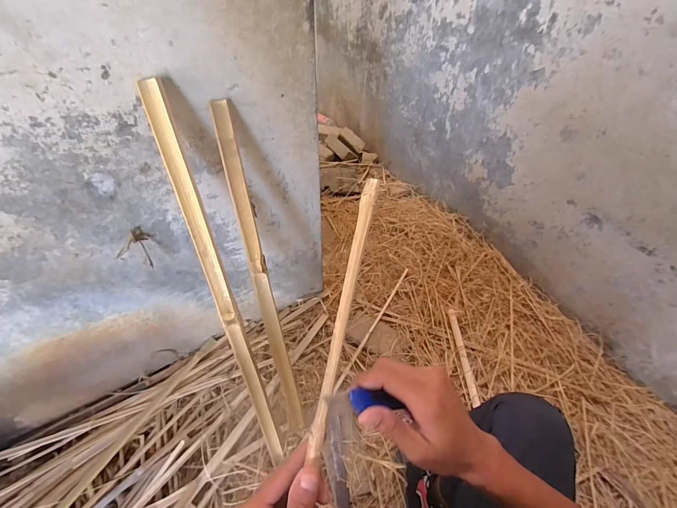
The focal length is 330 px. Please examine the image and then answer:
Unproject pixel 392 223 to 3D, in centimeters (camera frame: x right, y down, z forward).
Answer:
(23.1, -13.1, 141.0)

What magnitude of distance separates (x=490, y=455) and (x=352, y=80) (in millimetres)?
1763

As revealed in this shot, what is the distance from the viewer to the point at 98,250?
652mm

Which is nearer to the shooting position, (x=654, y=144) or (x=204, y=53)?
(x=204, y=53)

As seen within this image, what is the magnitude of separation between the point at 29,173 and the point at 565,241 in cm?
130.8

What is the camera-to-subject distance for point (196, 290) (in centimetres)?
86.6

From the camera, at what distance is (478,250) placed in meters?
1.27

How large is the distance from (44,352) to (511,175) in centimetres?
140.4

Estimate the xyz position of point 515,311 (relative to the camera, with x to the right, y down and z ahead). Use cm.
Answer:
(59.4, 19.3, 110.1)

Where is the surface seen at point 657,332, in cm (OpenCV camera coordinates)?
(87.2, 21.5, 89.6)

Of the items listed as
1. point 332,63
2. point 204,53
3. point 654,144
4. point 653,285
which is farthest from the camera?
point 332,63

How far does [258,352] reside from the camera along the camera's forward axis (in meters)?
1.03

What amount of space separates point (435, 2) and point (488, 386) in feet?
4.14

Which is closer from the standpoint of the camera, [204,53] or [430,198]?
[204,53]

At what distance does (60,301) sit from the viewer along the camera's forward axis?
67.9cm

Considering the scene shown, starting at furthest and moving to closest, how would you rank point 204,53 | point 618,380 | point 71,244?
point 618,380 > point 71,244 > point 204,53

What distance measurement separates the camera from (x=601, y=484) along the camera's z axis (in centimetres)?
80.4

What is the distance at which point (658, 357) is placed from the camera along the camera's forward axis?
909 mm

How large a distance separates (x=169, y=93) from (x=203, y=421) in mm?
825

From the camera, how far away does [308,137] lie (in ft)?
2.38

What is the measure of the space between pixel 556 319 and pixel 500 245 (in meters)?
0.32

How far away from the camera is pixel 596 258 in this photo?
97.9 centimetres

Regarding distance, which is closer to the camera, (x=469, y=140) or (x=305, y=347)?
(x=305, y=347)
